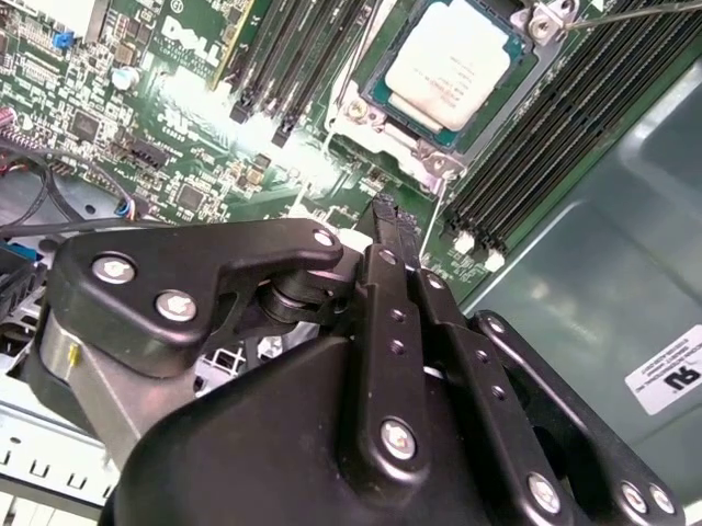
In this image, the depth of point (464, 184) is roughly 22.1 cm.
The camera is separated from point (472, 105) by 19.3 cm.
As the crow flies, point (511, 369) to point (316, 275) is 5.5 cm.
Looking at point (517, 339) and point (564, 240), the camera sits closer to point (517, 339).
